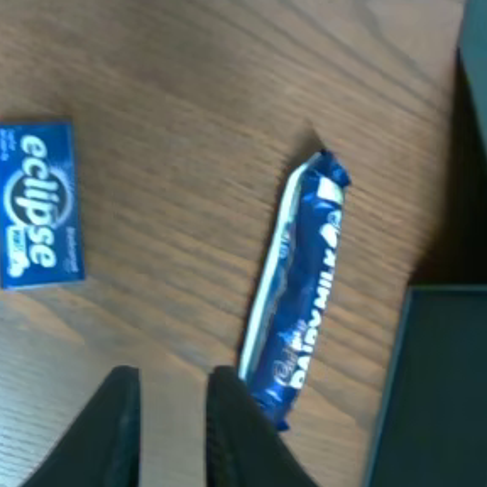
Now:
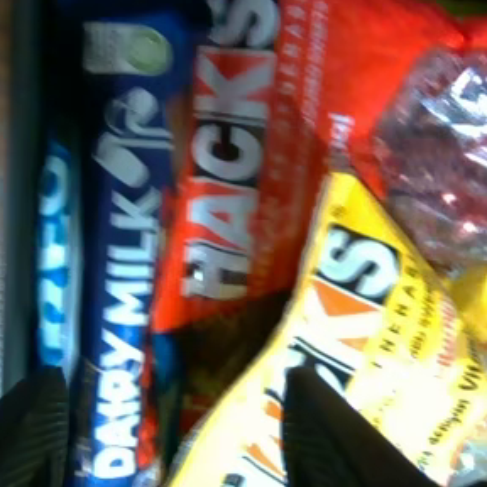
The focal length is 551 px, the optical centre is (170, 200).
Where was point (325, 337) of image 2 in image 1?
out of view
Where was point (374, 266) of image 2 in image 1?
out of view
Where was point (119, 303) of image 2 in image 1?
out of view
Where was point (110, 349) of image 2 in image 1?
out of view
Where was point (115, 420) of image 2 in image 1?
out of view
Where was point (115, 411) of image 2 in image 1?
out of view
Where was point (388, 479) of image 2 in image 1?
on the gripper
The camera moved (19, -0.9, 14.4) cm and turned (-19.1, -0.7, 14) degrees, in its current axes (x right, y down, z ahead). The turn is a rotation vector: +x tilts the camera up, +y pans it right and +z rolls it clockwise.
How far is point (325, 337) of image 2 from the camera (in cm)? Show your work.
Match in image 1: out of view, so can't triangulate
Depth by eye ≈ 13.8 cm
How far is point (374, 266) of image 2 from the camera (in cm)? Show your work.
Match in image 1: out of view, so can't triangulate
Depth by eye ≈ 13.5 cm
